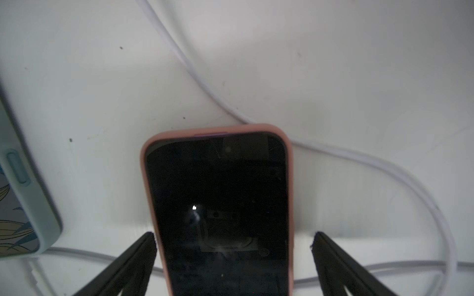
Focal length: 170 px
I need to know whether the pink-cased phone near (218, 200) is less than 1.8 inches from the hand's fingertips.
yes

